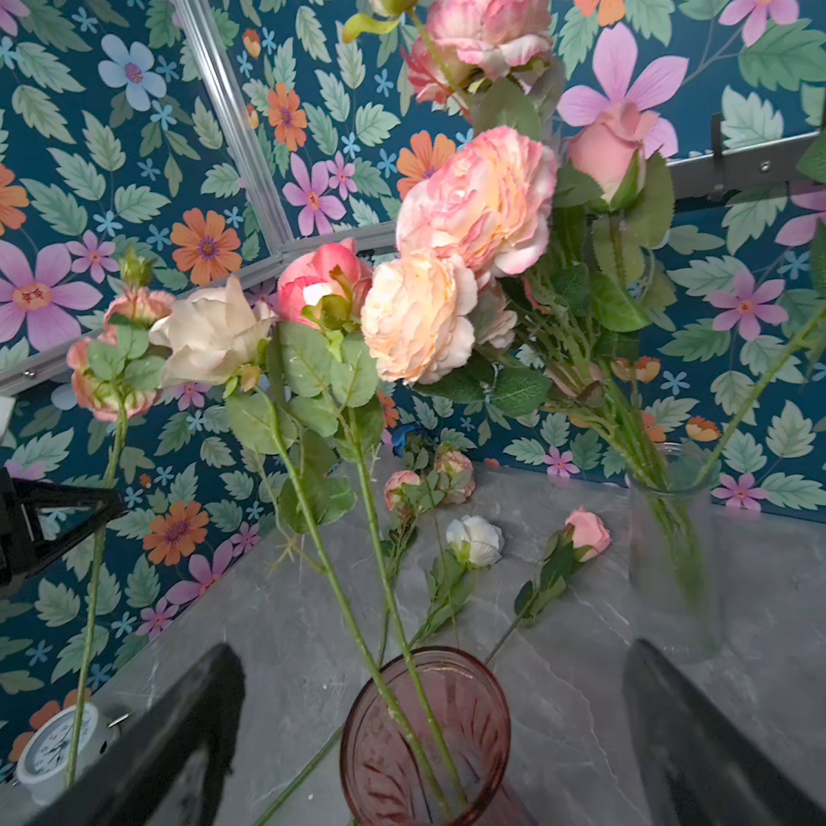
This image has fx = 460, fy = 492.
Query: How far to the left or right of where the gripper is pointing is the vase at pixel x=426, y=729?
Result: Roughly 0.4 centimetres to the right for the vase at pixel x=426, y=729.
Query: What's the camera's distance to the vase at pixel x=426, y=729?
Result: It's 28.7 centimetres away.
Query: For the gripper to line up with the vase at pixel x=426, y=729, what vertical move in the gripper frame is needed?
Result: Should be 21.0 centimetres down.
